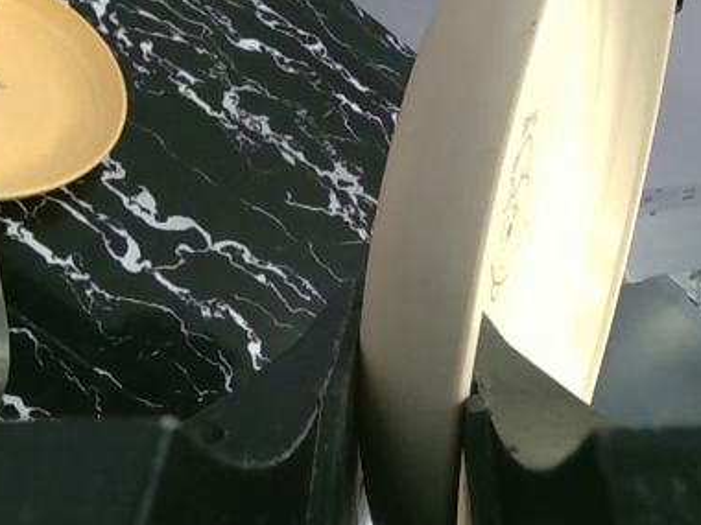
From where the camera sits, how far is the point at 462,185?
0.288ft

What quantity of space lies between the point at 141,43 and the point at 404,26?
0.322 m

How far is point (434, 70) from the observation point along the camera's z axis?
3.71 inches

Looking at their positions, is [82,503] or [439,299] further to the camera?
[439,299]

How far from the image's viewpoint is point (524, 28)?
0.086 metres

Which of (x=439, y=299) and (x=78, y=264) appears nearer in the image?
(x=439, y=299)

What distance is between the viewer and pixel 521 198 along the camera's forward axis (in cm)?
19.7

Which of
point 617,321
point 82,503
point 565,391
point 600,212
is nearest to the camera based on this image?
point 82,503

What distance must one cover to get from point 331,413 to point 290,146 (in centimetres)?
55.2

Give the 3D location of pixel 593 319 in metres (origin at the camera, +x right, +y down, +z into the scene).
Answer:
(0.084, 0.020, 0.245)

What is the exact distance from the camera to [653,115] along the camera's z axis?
0.229 metres

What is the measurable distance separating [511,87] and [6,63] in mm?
507

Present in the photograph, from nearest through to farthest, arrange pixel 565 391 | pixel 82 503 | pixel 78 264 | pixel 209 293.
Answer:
pixel 82 503
pixel 565 391
pixel 78 264
pixel 209 293

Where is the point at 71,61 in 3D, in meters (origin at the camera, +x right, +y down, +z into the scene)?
(-0.201, -0.146, 0.529)

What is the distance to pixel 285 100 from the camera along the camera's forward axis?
2.128 feet

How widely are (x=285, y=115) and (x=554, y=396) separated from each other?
57.9cm

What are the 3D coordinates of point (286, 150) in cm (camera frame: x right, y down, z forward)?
(-5.3, -9.7, 61.8)

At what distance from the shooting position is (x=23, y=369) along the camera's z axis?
42.4 cm

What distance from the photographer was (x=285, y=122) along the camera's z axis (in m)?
0.633

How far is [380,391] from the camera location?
100 millimetres

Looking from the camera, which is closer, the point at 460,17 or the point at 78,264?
the point at 460,17

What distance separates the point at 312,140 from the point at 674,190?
0.308 m

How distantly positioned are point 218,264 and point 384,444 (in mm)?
436
